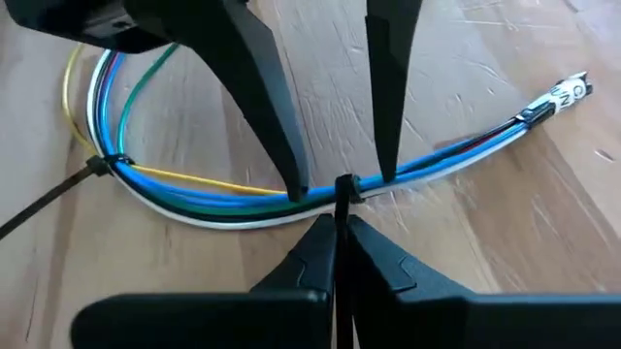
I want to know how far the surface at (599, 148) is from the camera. 0.116 metres, roughly.
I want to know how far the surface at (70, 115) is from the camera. 0.173 metres, roughly.
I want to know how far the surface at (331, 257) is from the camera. 0.073 metres, roughly.
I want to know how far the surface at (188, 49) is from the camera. 0.179 metres, roughly.
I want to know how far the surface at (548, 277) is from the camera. 0.101 metres, roughly.
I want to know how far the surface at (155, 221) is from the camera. 0.134 metres, roughly.
